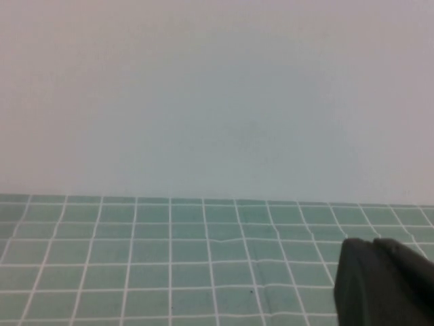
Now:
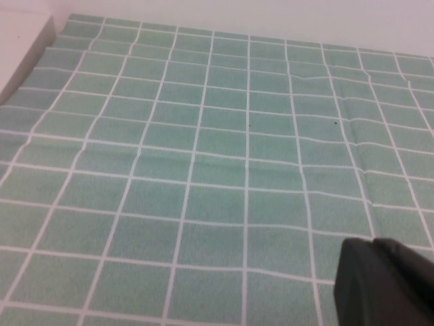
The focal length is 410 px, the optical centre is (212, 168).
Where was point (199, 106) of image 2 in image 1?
[123, 290]
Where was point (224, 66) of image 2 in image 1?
[147, 237]
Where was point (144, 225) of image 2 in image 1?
out of view
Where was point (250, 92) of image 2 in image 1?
[172, 264]
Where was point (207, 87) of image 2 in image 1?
[131, 265]
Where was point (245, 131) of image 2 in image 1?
[167, 315]
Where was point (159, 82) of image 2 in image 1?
[83, 266]
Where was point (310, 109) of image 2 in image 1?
[228, 277]
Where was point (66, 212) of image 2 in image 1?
out of view
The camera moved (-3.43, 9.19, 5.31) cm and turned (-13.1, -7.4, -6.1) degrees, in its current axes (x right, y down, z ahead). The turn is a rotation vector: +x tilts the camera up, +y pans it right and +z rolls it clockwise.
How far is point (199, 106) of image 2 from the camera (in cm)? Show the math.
In image 1: (123, 290)
Lens distortion: small
Corrected for the turn = (123, 290) rotated by (13.1, 7.4, 6.1) degrees = (173, 185)
Disparity in y = 185 − 106 = 79 px
Pixels from centre = 185 − 168 = 17 px
Depth = (focal length × move down − pixels from centre × move ahead) ÷ disparity = (410 × 9.19 − 17 × 5.31) ÷ 79 = (3767.9 − 90.27) ÷ 79 = 3677.63 ÷ 79 = 46.6 cm
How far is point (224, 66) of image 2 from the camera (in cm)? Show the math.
In image 1: (147, 237)
Lens distortion: small
Corrected for the turn = (147, 237) rotated by (13.1, 7.4, 6.1) degrees = (199, 138)
Disparity in y = 138 − 66 = 72 px
Pixels from centre = 138 − 168 = -30 px
Depth = (focal length × move down − pixels from centre × move ahead) ÷ disparity = (410 × 9.19 − (-30) × 5.31) ÷ 72 = (3767.9 − (-159.3)) ÷ 72 = 3927.2 ÷ 72 = 54.5 cm
